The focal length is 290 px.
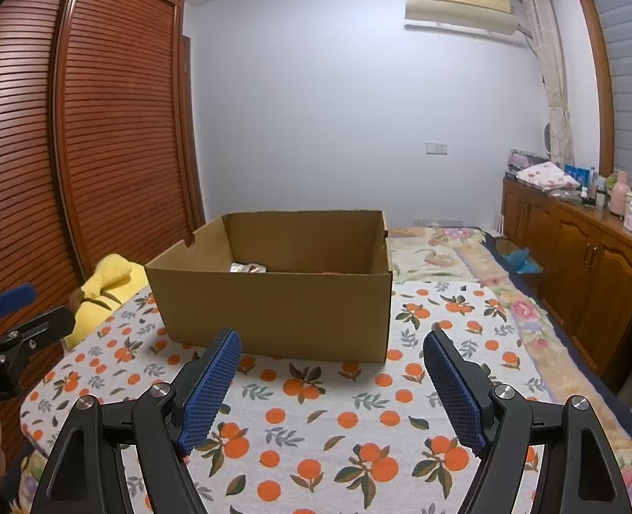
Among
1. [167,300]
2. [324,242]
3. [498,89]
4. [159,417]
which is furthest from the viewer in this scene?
[498,89]

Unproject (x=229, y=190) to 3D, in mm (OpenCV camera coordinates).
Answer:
(-746, -565, 2355)

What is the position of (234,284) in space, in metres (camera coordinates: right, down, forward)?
(-0.089, 0.030, 0.305)

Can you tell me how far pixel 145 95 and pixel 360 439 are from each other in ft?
4.46

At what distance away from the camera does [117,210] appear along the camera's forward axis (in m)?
0.88

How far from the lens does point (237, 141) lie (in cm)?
216.4

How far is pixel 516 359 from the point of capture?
0.28 meters

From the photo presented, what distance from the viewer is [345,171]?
2.14 m

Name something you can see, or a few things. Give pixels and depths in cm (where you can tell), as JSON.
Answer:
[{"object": "silvery packet", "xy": [247, 268]}, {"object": "box", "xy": [274, 291], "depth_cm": 30.1}]

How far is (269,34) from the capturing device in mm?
1753

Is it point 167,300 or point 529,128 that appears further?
point 529,128

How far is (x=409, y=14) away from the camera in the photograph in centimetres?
143.2

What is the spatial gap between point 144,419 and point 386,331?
27.4 centimetres

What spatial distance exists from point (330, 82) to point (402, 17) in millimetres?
804

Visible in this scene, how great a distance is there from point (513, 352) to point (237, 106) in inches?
93.50

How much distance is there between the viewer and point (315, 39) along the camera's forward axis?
173.1 centimetres

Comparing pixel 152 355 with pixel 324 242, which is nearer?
pixel 152 355

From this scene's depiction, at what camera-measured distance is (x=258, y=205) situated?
7.777 feet
